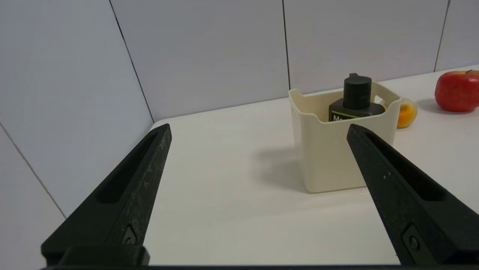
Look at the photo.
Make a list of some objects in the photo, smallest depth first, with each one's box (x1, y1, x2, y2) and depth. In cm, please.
black bottle: [329, 74, 385, 122], 30.5 cm
white plastic bin: [289, 81, 401, 192], 30.8 cm
red apple: [435, 70, 479, 112], 43.3 cm

